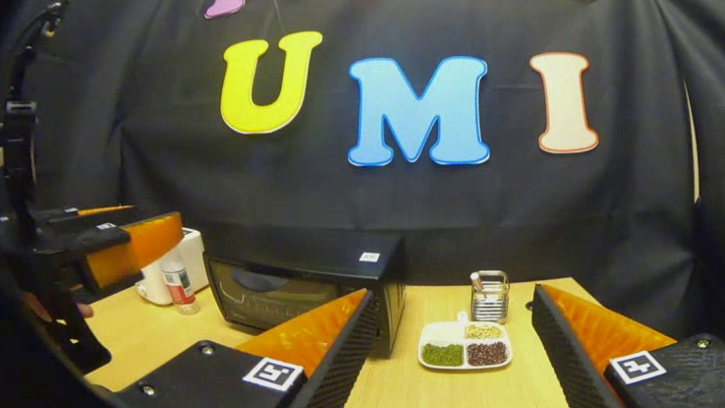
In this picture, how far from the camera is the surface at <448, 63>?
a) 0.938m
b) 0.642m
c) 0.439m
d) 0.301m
b)
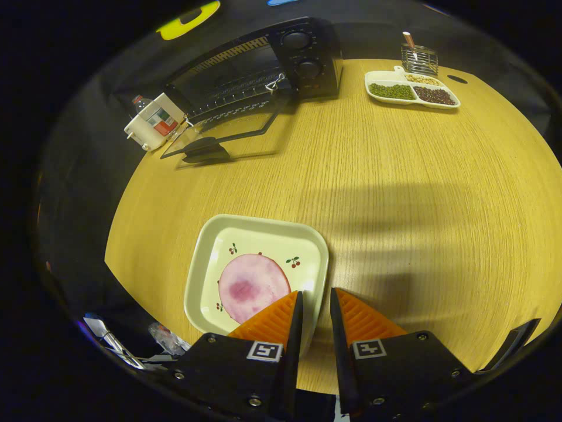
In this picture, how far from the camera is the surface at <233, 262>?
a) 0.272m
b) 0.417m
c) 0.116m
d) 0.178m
d)
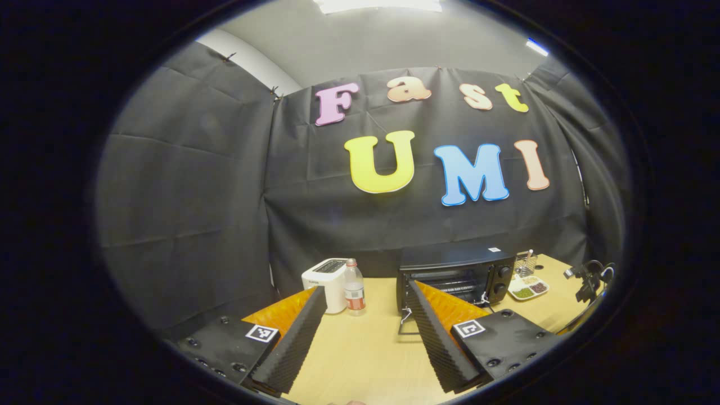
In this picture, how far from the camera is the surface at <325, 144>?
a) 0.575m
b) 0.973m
b)
